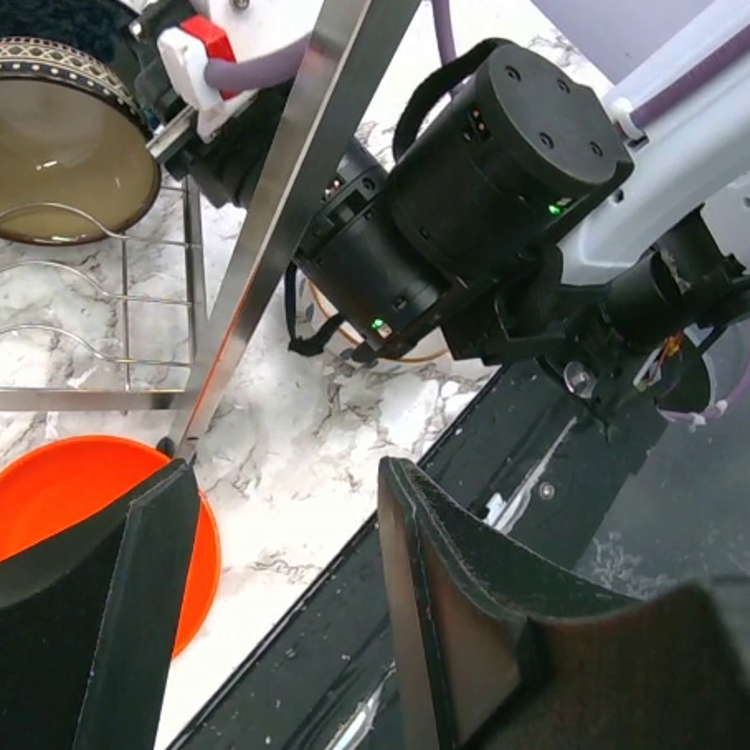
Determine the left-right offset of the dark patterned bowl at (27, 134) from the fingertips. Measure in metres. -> Should be 0.136 m left.
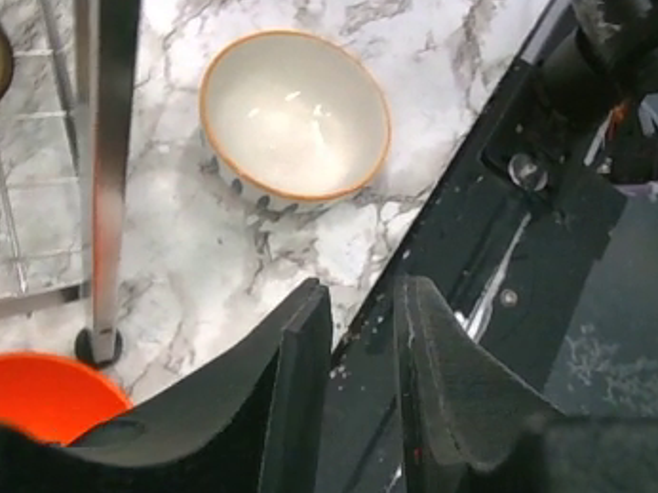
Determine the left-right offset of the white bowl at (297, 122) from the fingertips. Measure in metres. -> Should be 0.055 m left.
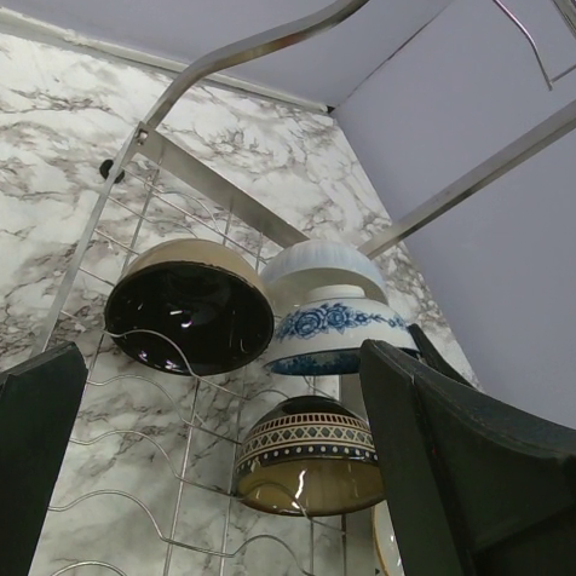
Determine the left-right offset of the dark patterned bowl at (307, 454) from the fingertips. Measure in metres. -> Should be 0.048 m right.
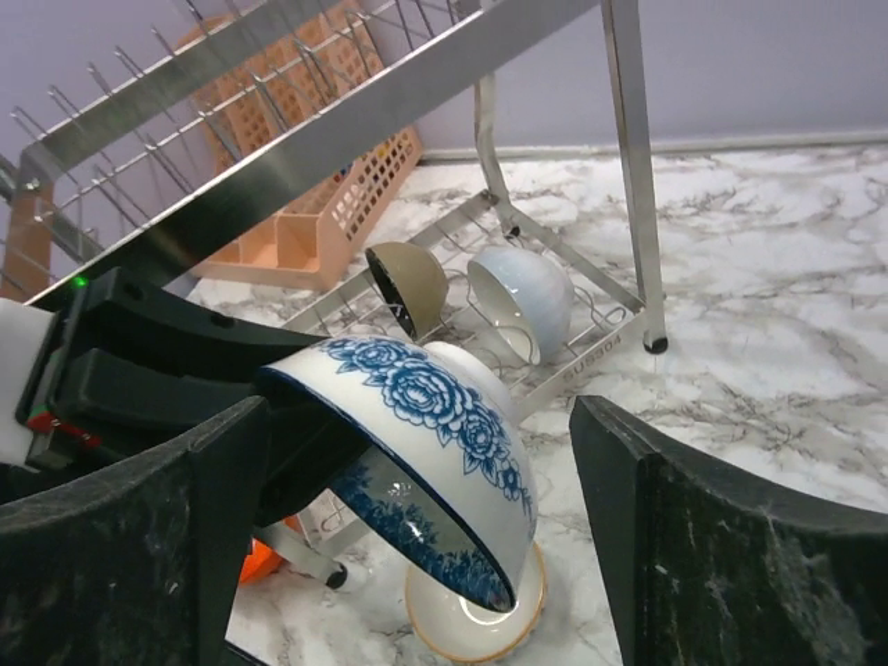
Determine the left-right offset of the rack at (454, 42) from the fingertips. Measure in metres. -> Should be 0.014 m right.
